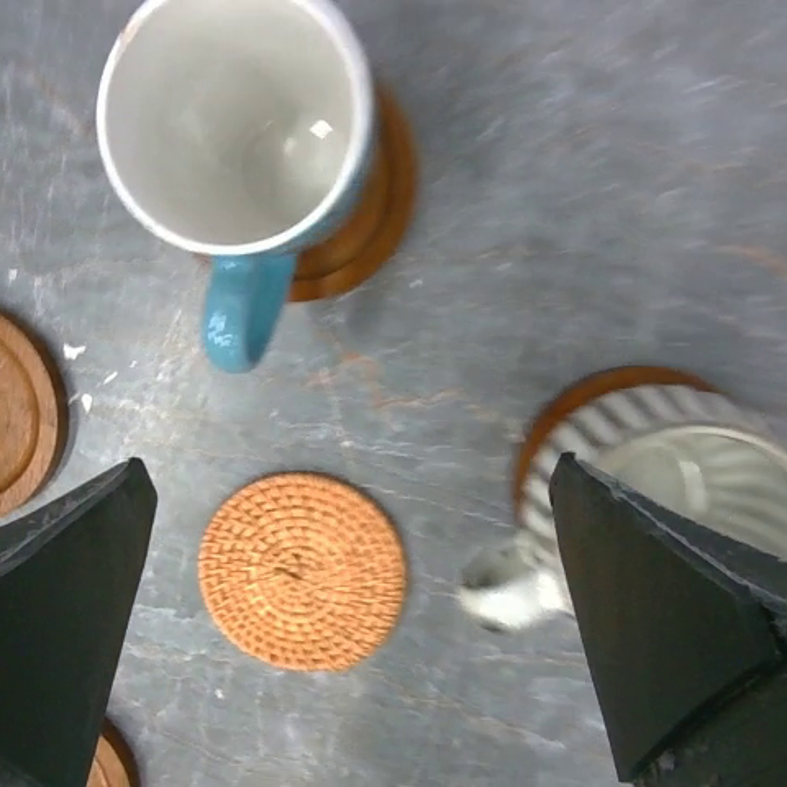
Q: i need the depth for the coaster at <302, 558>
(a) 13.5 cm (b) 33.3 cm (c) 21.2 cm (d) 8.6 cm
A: (b) 33.3 cm
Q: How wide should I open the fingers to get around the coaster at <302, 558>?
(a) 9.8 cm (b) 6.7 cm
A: (a) 9.8 cm
